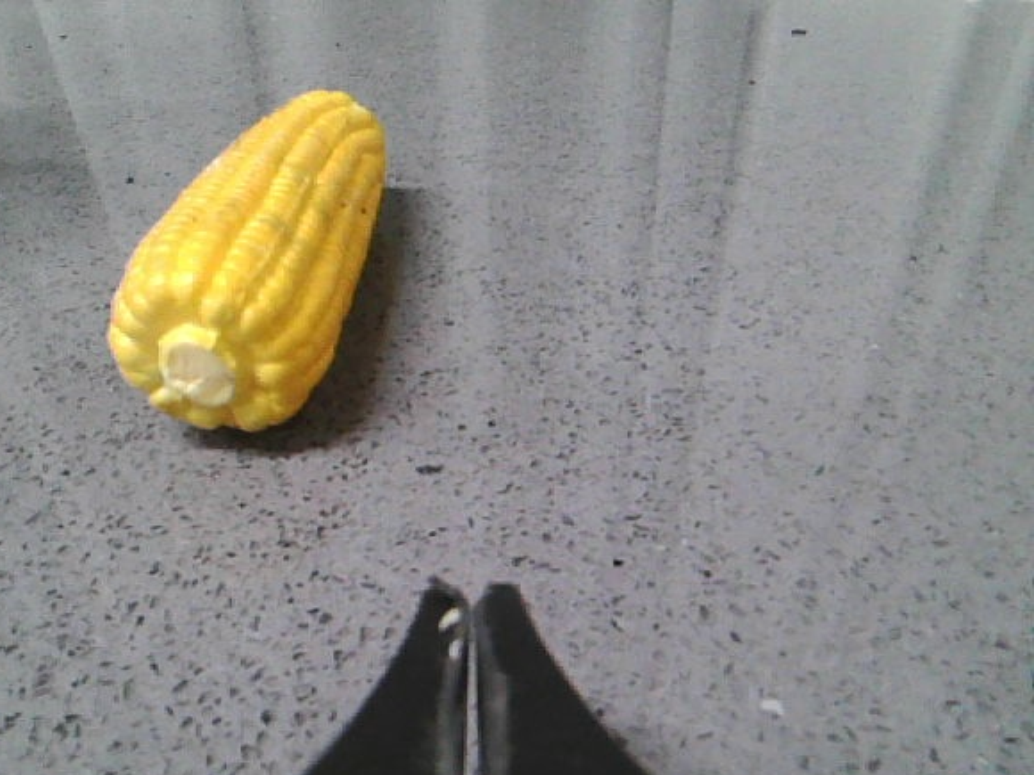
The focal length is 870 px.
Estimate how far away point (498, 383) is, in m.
0.234
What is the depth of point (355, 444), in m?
0.215
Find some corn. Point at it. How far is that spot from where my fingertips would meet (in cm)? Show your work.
Where the fingertips would meet: pixel (475, 645), depth ≈ 11.7 cm
Corn: pixel (232, 301), depth ≈ 18.7 cm
Forward = object depth - fingertip depth = 18.7 - 11.7 = 7.0 cm
Right of the fingertips ≈ -5.2 cm
Down from the fingertips ≈ -5.5 cm
Total distance = √(forward² + right² + down²) = √(7.0² + (-5.2)² + (-5.5)²) = 10.3 cm
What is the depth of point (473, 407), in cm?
22.6
